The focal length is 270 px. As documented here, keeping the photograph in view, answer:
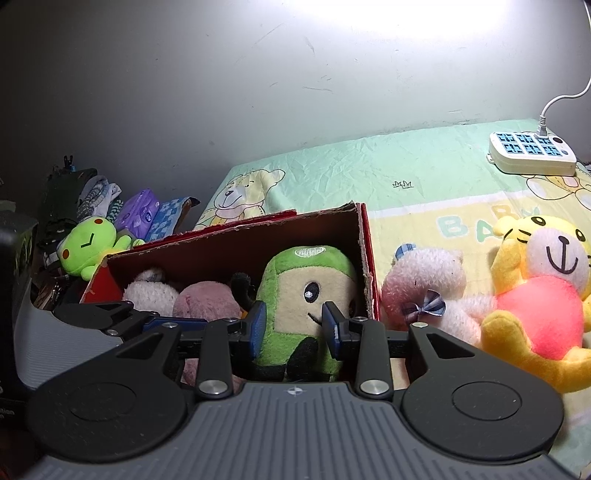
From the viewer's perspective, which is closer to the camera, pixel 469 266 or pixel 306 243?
pixel 306 243

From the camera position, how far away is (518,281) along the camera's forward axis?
17.1 centimetres

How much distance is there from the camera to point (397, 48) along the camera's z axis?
1.339ft

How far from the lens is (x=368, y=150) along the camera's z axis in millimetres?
507

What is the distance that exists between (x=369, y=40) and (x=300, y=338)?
524 millimetres

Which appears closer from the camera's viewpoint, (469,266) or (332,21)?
(469,266)

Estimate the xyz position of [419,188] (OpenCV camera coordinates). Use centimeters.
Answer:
(18.5, -7.9, 38.4)

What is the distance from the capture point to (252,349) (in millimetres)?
92

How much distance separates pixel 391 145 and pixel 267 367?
483 mm

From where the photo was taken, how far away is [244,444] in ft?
0.13

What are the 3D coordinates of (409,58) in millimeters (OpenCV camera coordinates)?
(218, -354, 418)

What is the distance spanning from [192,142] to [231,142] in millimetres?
103

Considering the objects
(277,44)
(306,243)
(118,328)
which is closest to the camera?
(118,328)

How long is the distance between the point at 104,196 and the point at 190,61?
16.49 inches

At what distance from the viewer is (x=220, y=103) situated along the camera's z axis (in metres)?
0.55

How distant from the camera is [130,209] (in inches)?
22.34

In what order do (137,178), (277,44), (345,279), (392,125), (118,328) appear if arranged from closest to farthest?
(118,328), (345,279), (277,44), (392,125), (137,178)

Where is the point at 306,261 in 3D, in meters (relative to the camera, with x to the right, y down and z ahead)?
(0.006, 0.015, 0.188)

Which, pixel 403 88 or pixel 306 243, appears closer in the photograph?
pixel 306 243

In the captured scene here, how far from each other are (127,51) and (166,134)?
0.26 m

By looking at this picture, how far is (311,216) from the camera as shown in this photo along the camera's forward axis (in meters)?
0.21

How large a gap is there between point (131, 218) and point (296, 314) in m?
0.54

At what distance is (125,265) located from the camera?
10.55 inches
